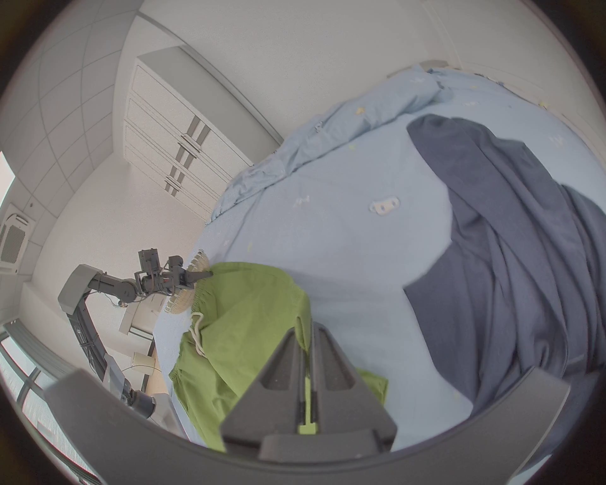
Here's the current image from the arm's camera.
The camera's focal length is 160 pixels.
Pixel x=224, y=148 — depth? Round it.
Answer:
118 cm
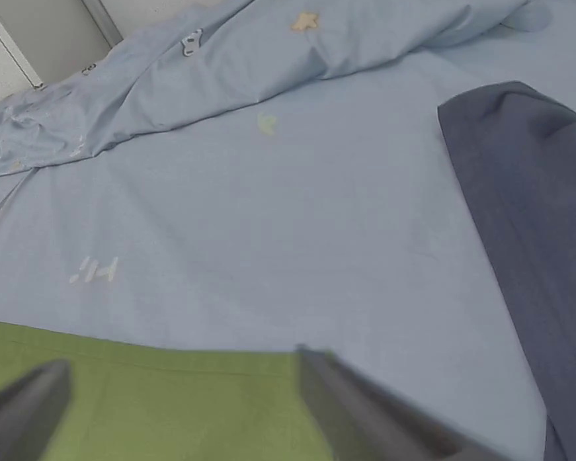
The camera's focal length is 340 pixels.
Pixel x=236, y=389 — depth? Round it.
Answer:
18 cm
